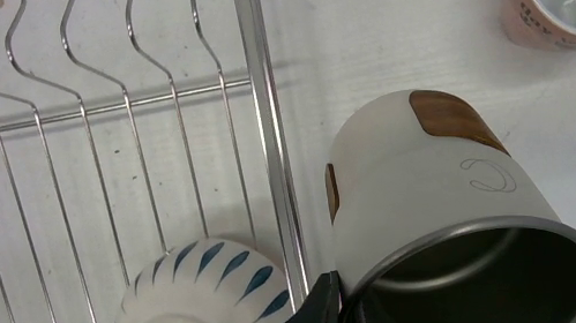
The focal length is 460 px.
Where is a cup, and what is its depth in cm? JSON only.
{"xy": [466, 258], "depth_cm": 17.3}
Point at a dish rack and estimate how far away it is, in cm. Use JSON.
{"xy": [127, 126], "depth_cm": 29.6}
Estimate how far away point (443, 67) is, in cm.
26.9
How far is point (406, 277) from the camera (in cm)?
17.4
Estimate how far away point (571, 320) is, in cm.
13.8
